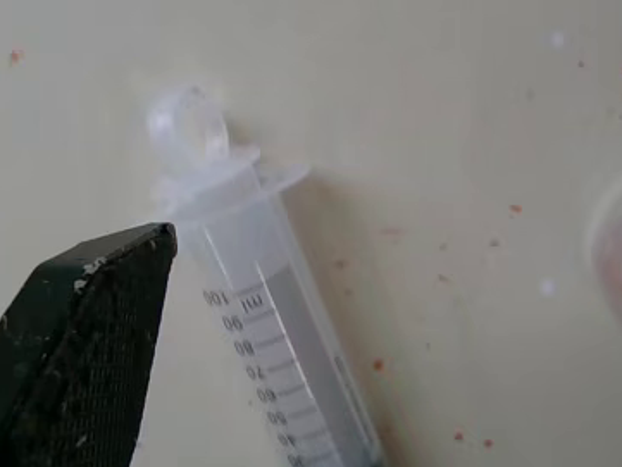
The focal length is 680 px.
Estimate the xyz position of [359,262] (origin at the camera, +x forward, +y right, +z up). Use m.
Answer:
(0.238, 0.017, -0.010)

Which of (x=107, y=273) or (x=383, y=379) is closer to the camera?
(x=107, y=273)

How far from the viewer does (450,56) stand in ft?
0.721

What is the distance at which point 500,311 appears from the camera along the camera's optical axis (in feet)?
0.836

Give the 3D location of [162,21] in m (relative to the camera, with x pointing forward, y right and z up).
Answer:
(0.203, -0.044, 0.064)

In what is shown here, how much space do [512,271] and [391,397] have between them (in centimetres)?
6.5

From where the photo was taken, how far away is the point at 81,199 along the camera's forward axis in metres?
0.215

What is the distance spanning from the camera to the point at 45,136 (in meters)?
0.209

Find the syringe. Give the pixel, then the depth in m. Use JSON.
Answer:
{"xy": [283, 373], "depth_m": 0.225}

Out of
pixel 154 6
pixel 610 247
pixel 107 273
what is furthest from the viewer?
pixel 610 247

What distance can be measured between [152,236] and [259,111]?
0.408 ft

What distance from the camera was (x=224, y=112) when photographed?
0.699 ft

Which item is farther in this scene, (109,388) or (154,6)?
(154,6)

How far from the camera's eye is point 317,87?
8.48 inches

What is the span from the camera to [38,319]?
6.9cm

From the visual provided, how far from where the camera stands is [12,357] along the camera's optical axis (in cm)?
6.6

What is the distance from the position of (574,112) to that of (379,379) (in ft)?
0.391
